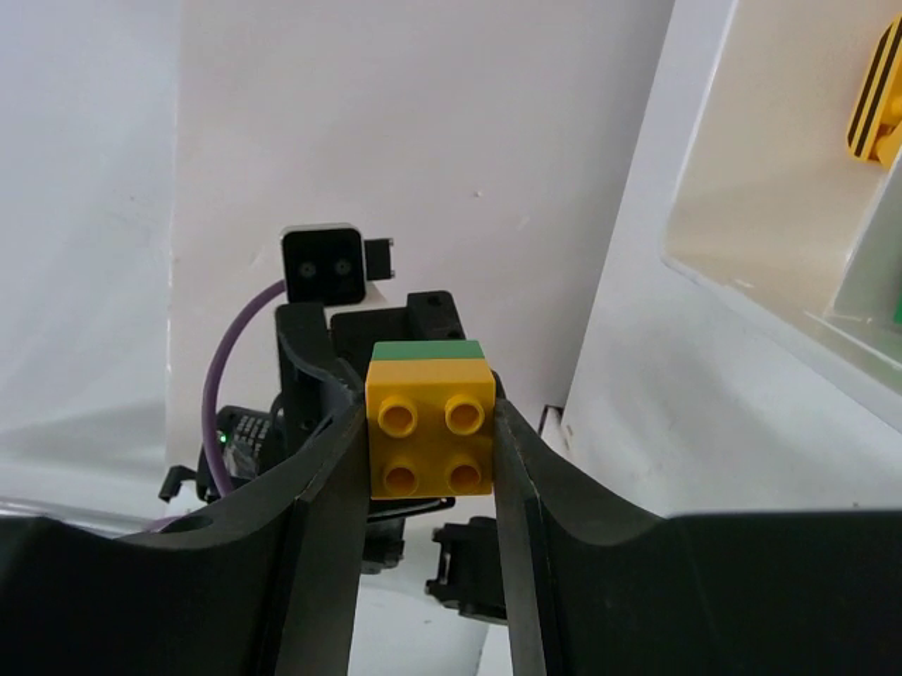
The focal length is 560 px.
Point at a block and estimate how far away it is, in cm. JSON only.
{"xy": [430, 387], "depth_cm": 13.9}
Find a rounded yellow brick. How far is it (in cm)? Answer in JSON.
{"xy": [465, 416], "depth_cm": 14.0}
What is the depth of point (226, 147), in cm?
69.0
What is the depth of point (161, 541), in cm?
6.1
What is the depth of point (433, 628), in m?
0.951
